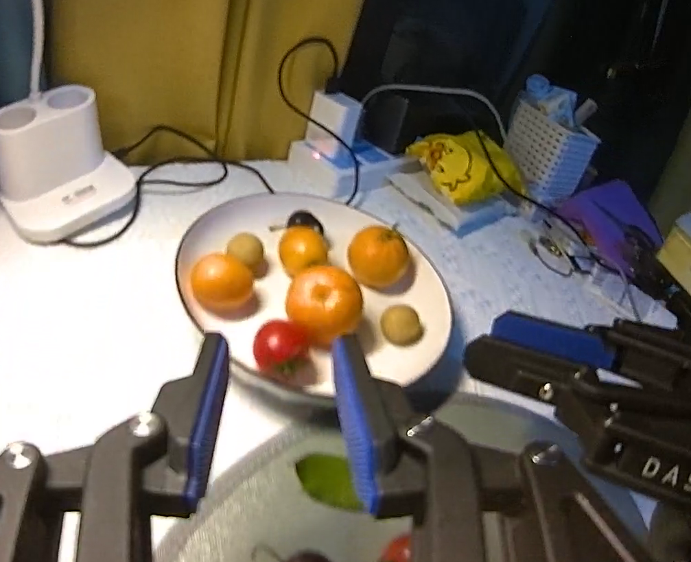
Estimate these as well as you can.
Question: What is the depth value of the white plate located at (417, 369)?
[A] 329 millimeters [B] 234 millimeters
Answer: B

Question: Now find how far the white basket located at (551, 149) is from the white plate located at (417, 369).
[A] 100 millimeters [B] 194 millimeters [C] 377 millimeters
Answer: C

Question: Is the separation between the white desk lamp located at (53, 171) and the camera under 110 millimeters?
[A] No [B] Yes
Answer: A

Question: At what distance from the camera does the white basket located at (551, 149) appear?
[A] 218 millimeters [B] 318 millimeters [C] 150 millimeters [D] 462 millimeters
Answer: D

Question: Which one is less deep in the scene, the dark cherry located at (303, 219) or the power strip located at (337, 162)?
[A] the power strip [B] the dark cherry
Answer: B

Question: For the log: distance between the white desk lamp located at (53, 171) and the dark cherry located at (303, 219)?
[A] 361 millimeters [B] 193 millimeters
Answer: B

